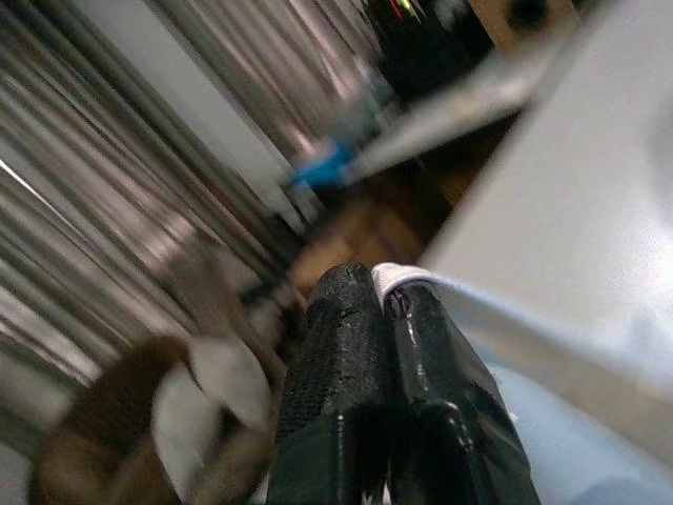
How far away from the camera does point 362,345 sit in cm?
6.7

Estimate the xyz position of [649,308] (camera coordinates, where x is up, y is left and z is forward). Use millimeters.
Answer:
(-41, -239, 330)

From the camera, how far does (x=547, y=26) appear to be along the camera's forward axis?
1005 millimetres

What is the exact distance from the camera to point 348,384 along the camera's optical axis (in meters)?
0.061

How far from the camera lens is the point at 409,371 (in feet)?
0.205

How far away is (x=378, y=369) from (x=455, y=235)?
0.585m

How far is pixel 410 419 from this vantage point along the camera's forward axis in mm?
60

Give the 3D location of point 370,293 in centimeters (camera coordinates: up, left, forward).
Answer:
(-0.7, -0.6, 8.2)

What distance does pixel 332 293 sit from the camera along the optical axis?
8.0 cm

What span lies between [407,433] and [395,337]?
1.5 cm

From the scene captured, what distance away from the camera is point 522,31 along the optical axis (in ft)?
3.428

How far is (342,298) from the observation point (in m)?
0.078

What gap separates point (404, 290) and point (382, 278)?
10 millimetres

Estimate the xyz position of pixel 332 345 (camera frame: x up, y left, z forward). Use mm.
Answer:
(-14, 1, 67)

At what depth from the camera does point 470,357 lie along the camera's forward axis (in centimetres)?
6.5
